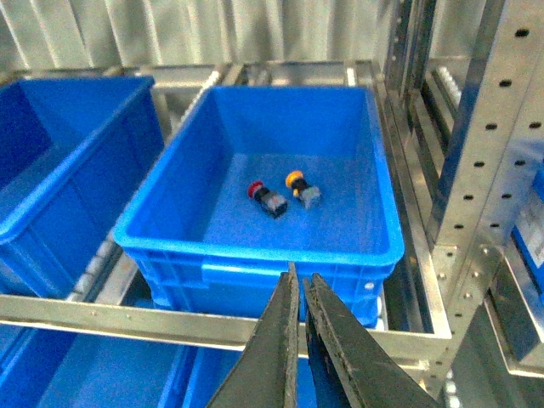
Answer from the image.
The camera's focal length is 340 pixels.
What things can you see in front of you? I can see blue plastic bins, a metal frame with holes in its upright, small parts with red and yellow ends, and my dark gripper jaws.
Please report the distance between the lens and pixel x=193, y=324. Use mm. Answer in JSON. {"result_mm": 466}
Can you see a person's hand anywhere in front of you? No, there is no person's hand in view.
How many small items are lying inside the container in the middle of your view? There are two small items inside it.
